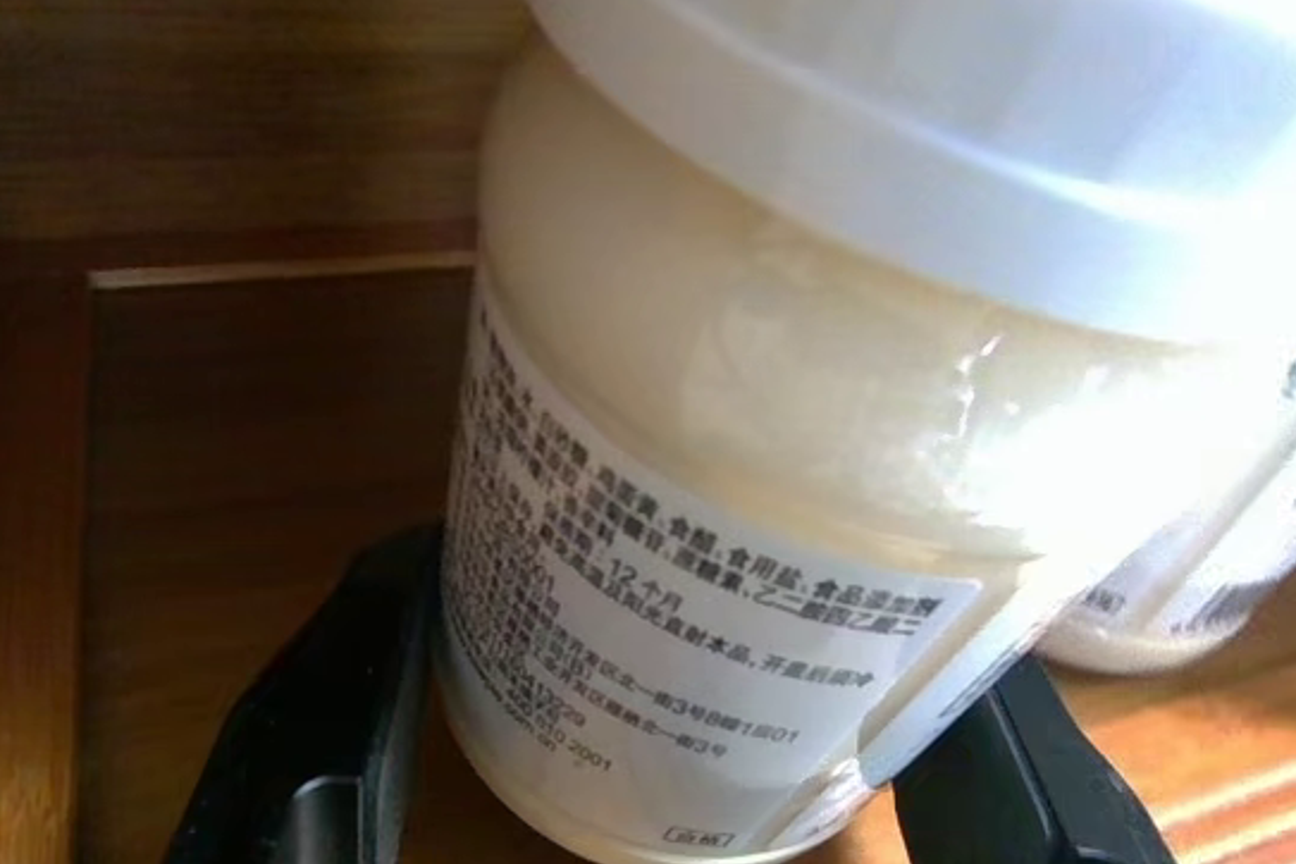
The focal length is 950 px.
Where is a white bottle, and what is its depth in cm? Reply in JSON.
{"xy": [867, 254], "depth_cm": 5.0}
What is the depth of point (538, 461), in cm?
6.5
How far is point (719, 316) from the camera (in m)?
0.054
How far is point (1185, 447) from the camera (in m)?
0.058
